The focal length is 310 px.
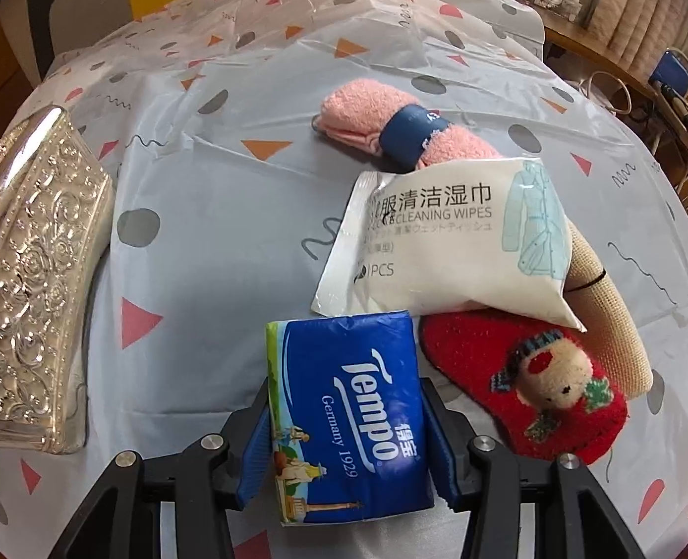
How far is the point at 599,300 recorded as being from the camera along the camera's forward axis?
0.10m

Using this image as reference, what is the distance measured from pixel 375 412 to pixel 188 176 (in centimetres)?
18.2

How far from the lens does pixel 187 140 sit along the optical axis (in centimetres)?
18.8

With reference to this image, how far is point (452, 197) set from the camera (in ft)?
0.36

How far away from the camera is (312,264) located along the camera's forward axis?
15.0 cm

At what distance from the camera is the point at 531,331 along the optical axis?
0.334 feet

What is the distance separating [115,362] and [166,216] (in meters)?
0.09

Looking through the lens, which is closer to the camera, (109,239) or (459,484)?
(459,484)

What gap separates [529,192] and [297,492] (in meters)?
0.13

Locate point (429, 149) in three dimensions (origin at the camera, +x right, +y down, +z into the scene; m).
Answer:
(0.043, -0.067, 0.141)

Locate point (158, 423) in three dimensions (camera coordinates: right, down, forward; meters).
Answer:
(-0.089, 0.067, 0.113)

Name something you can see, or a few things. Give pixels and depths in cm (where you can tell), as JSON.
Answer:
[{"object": "beige roll", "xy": [612, 313]}, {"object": "wipes packet", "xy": [448, 244], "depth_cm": 10.6}, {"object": "red bear sock", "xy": [528, 392], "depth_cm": 10.0}, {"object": "pink rolled towel", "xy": [369, 110], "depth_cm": 15.3}, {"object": "ornate metal tissue box", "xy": [27, 278]}, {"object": "blue Tempo tissue pack", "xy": [354, 412], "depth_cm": 9.0}]

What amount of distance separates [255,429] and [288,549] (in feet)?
0.23

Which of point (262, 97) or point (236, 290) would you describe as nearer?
point (236, 290)

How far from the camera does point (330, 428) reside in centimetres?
8.9

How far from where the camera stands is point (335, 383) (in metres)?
0.09

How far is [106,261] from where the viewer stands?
0.14 metres

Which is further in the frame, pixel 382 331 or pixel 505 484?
pixel 382 331
